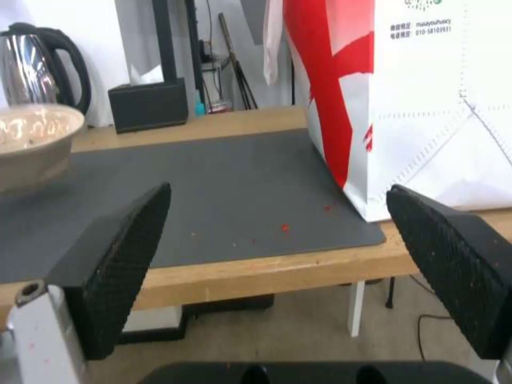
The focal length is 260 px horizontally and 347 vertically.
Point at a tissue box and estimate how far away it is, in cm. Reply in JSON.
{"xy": [146, 105], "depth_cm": 73.6}
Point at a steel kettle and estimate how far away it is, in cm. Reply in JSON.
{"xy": [32, 72], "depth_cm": 67.4}
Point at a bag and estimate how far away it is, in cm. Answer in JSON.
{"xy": [404, 80], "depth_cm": 26.2}
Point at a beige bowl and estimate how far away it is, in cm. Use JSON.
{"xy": [36, 131], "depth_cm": 48.1}
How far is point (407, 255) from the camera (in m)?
0.253
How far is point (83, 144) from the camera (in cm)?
67.6
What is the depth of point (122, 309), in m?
0.083
